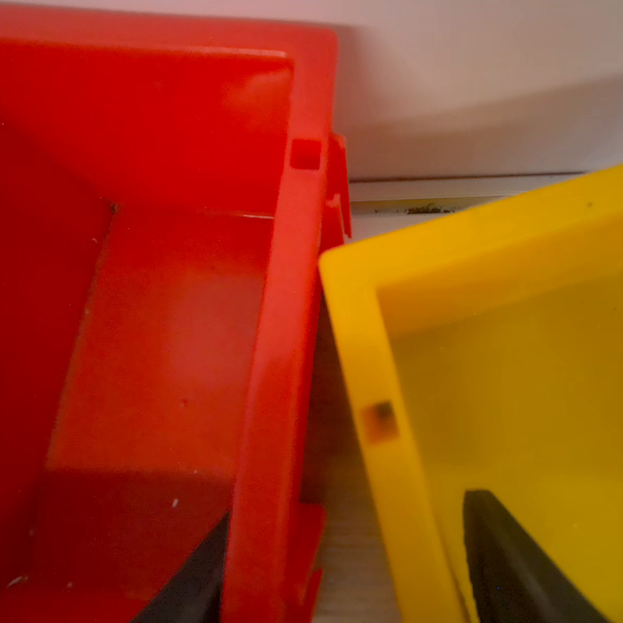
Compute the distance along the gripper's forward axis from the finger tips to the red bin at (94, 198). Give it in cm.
9.5

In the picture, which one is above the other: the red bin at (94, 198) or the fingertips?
the red bin at (94, 198)

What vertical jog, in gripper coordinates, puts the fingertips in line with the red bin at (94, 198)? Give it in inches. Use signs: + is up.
2.4

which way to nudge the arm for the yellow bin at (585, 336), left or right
right

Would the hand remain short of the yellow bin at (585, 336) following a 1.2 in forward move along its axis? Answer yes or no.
yes

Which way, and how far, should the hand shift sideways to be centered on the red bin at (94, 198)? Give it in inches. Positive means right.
-4.5

